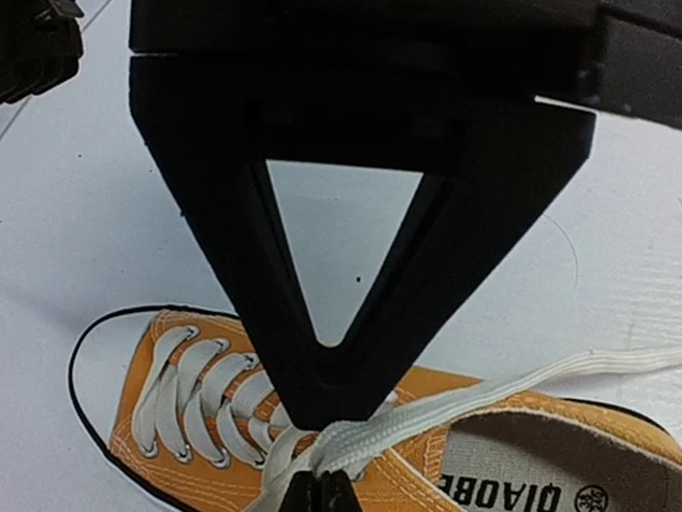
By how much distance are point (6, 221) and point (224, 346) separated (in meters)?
0.286

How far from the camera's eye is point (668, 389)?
16.0 centimetres

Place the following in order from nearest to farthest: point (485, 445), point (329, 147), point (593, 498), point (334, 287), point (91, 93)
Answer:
point (329, 147), point (593, 498), point (485, 445), point (334, 287), point (91, 93)

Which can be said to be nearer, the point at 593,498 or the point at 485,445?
the point at 593,498

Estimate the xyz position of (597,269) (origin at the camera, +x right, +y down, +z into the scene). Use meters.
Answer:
(0.108, 0.007, 0.192)

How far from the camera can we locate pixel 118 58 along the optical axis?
1.322ft

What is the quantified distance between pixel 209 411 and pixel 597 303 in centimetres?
15.4

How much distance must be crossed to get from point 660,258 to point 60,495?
0.307 metres

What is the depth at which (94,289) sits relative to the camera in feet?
0.886

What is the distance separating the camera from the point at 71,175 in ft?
1.097

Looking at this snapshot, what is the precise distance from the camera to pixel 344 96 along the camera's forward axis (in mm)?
60

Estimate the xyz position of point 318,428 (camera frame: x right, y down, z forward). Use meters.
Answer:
(-0.005, 0.038, 0.105)

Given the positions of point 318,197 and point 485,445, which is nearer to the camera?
point 485,445

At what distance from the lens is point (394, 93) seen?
0.198 feet

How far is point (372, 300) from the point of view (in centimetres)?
9.8

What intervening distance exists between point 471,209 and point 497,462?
11.6 cm

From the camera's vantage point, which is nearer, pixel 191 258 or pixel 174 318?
pixel 174 318

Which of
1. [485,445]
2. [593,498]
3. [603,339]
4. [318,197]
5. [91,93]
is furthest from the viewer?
[91,93]

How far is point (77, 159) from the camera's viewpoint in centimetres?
34.2

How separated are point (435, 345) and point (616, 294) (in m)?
0.078

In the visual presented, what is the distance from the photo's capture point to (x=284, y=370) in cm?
9.5

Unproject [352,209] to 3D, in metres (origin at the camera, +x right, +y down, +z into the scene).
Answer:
(0.005, -0.023, 0.243)
